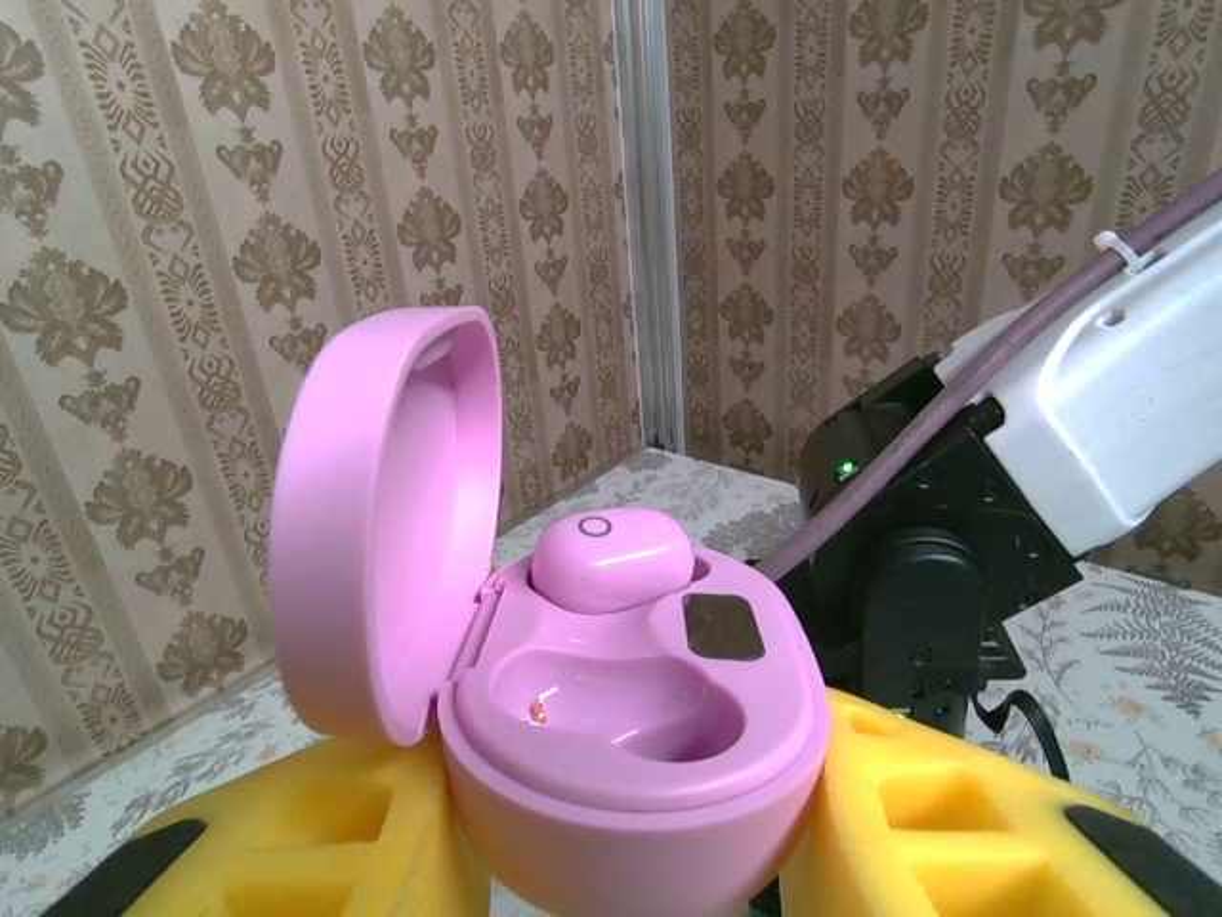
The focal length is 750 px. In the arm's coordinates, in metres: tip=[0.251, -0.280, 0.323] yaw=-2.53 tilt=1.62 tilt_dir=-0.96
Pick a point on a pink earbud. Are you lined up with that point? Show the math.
Pink earbud: at (604, 562)
Where the gripper would land, going straight down: (631, 732)
Offset right in the image ≈ -0.002 m
Offset up in the image ≈ 0.005 m
Image right, in the arm's axes = (cos(yaw), sin(yaw)) = (cos(-2.53), sin(-2.53)) = (-0.819, -0.574)
Image up, in the arm's axes = (-sin(yaw), cos(yaw)) = (0.574, -0.819)
Move = offset right * image right + offset up * image up = -0.002 * (-0.819, -0.574) + 0.005 * (0.574, -0.819) = (0.005, -0.003) m
New position = tip + move = (0.251, -0.280) + (0.005, -0.003) = (0.256, -0.283) m
Length of the move = sqrt(0.005^2 + (-0.003)^2) = 0.006 m
Lined up (within 0.02 m)? 0.006 < 0.02, so yes
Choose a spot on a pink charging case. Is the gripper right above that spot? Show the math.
Pink charging case: at (621, 692)
Where the gripper would land, going straight down: (631, 732)
Offset right in the image ≈ 0.000 m
Offset up in the image ≈ -0.010 m (as if seen from straight overhead; perspective puts the point's pixel above the landing spot)
Image right, in the arm's axes = (cos(yaw), sin(yaw)) = (cos(-2.53), sin(-2.53)) = (-0.819, -0.574)
Image up, in the arm's axes = (-sin(yaw), cos(yaw)) = (0.574, -0.819)
Move = offset right * image right + offset up * image up = 0.000 * (-0.819, -0.574) + (-0.010) * (0.574, -0.819) = (-0.006, 0.008) m
New position = tip + move = (0.251, -0.280) + (-0.006, 0.008) = (0.245, -0.272) m
Length of the move = sqrt((-0.006)^2 + 0.008^2) = 0.010 m
Lined up (within 0.02 m)? 0.010 < 0.02, so yes
